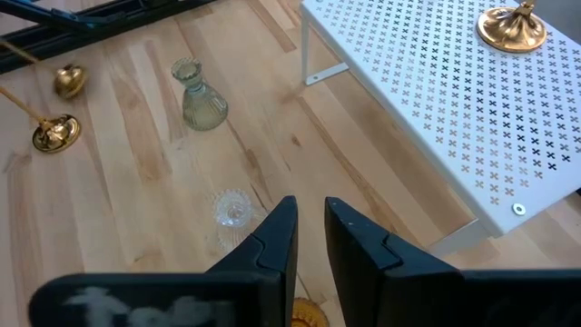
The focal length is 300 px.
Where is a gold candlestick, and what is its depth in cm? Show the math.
Pixel: (511, 28)
Edges: (481, 36), (542, 22)
Apparent size = √((542 - 481)² + (36 - 22)²) = 63 px
Physical size ≈ 6.3 cm
Distance = focal length × physical size / apparent size = 300 × 6.3 / 63 = 30.0 cm
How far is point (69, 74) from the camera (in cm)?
47.3
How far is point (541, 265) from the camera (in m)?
0.333
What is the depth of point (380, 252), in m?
0.065
